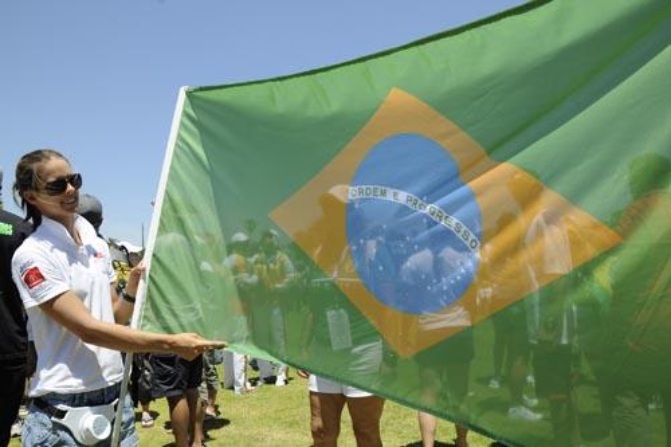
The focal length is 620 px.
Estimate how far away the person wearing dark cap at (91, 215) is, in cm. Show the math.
Endpoints: (80, 194), (102, 237)
Physical span: about 37.6 cm
Apparent span = sqrt((102 - 80)^2 + (237 - 194)^2) = 48 px
Distance = focal length * physical span / apparent span = 620 * 37.6 / 48 = 485.7 cm
